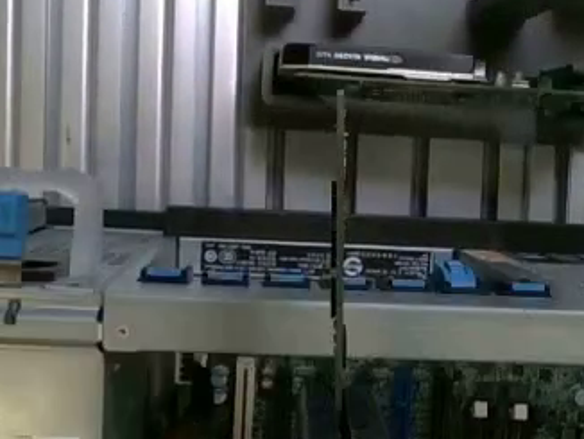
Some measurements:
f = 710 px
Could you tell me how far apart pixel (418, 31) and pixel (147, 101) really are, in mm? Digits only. 148
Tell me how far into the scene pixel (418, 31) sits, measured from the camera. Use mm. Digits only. 371
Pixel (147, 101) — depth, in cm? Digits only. 37.2
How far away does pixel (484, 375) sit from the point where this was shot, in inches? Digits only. 14.8
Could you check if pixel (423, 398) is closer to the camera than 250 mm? no
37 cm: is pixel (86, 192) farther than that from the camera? no
